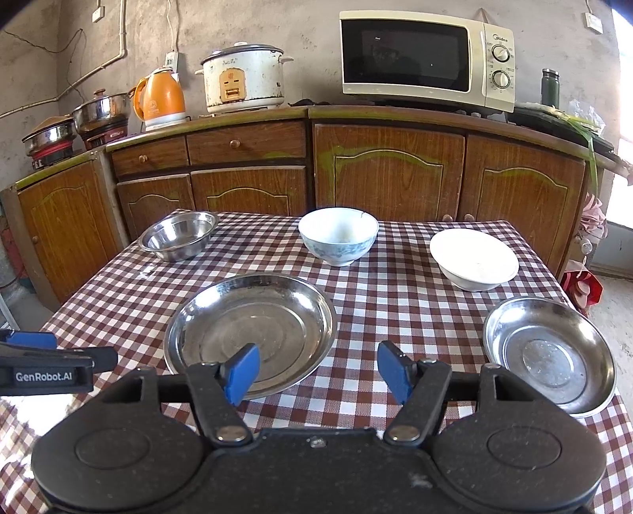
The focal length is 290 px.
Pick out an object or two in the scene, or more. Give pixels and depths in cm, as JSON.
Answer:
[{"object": "microwave", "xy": [427, 59], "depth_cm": 55.4}, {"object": "plain white bowl", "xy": [475, 255], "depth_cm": 46.2}, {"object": "large steel plate", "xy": [251, 330], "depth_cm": 37.7}, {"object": "steel bowl", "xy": [180, 235], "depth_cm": 58.2}, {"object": "blue-patterned white bowl", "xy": [338, 235], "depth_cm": 53.2}, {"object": "rice cooker", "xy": [243, 77], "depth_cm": 72.6}]

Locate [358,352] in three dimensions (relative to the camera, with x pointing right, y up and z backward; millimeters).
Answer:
(49, -90, -341)

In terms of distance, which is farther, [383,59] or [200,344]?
[383,59]

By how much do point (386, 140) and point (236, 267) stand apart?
0.458 metres

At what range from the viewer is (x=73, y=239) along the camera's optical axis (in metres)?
0.871

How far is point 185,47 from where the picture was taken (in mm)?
980

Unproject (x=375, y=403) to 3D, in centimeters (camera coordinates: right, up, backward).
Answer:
(5.9, -12.9, -27.8)

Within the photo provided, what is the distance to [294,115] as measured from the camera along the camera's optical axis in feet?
2.170

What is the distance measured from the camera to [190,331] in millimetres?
361

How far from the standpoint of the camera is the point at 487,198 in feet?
2.105

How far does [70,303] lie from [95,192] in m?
0.697

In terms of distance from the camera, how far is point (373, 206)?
740 mm

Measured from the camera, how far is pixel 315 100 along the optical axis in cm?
104.3

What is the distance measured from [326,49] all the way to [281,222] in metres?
0.827

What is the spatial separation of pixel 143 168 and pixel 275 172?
502 mm

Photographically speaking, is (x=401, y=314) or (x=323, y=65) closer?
(x=401, y=314)

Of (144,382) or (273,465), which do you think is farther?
(144,382)

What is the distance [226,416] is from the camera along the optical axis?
2.43 inches
